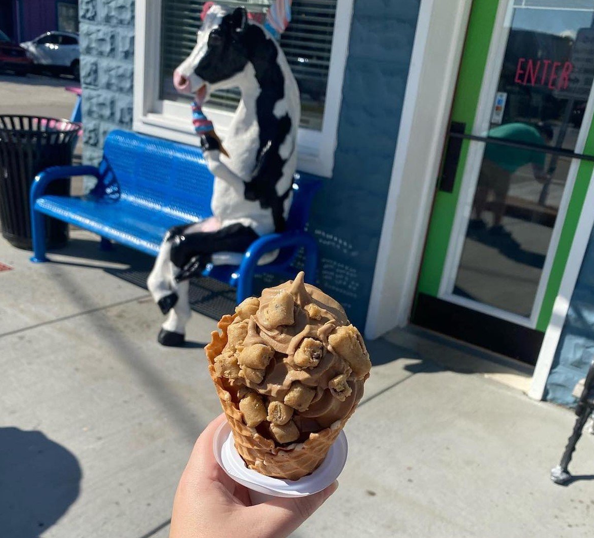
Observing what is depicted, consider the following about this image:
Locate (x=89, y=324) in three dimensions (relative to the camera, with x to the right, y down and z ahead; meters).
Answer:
(-1.45, 0.39, 4.29)

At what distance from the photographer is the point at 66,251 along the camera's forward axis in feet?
18.8

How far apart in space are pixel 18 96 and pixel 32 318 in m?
14.3

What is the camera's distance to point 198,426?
10.7 feet

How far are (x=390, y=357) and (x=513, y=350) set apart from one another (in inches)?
35.1

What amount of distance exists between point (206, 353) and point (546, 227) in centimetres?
324

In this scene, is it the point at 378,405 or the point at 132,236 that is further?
the point at 132,236

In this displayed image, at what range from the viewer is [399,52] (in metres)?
3.97

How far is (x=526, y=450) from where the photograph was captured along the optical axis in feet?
10.9

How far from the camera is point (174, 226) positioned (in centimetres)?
408

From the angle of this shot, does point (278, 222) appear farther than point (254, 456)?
Yes

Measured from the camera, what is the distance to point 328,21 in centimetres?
447

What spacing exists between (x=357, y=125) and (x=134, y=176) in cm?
226

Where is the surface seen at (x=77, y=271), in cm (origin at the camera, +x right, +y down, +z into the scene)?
(-188, 2, 526)

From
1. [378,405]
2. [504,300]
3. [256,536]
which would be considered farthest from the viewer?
[504,300]

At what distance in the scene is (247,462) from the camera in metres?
1.53

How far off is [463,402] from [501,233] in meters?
1.27

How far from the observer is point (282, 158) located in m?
4.03

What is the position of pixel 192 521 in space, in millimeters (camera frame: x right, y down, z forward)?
(-228, 552, 1337)

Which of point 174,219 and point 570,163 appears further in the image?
point 174,219

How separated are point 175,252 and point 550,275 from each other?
2.50 meters

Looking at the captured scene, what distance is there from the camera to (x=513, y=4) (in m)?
3.93

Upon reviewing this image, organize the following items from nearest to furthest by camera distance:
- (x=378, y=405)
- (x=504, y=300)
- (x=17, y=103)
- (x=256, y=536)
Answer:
1. (x=256, y=536)
2. (x=378, y=405)
3. (x=504, y=300)
4. (x=17, y=103)
